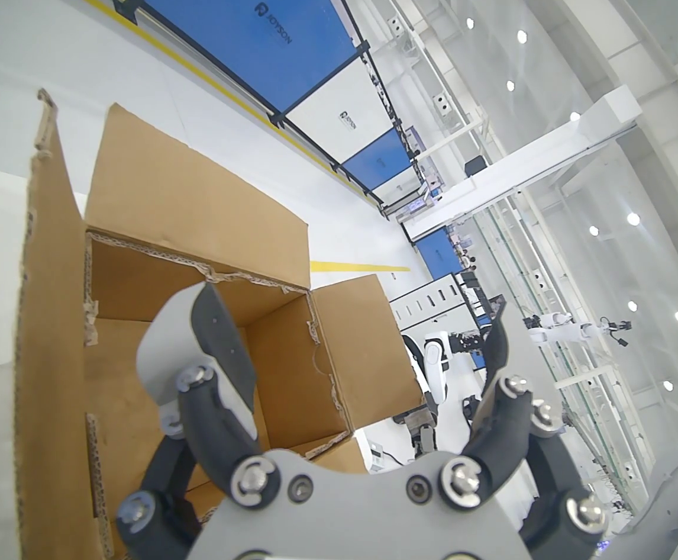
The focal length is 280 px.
Hey, which is nearer the camera, the spot at pixel [322, 288] or the spot at pixel [333, 246]? Reply in plain English.
The spot at pixel [322, 288].
Measure the spot at pixel [300, 263] to the spot at pixel [322, 288], straight line. (Unit: cm) Reply in plain English.
It's about 5 cm.
Which one is farther, camera-wise: the spot at pixel [572, 203] or the spot at pixel [139, 240]? Reply in plain English.
The spot at pixel [572, 203], by depth.
What distance is the spot at pixel [616, 294] from the camera at in cm? Reply in plain English.
That's 609 cm.
Now determine: the spot at pixel [300, 263] or the spot at pixel [411, 197], which is farther from the camera? Reply in plain English.
The spot at pixel [411, 197] is farther.
